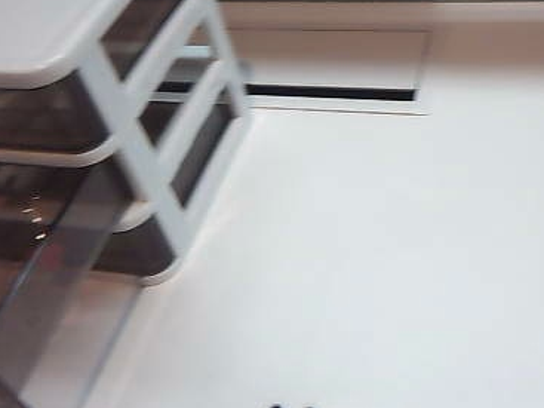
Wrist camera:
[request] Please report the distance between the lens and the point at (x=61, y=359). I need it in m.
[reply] About 0.393m
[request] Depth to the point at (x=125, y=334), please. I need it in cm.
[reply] About 39.6cm
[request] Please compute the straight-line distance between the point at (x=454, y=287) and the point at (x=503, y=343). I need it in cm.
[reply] About 4.3cm
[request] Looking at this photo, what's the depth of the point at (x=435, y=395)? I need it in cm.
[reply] About 32.5cm
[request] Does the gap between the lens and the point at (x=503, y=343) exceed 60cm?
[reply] No
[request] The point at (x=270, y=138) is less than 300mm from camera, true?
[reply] No
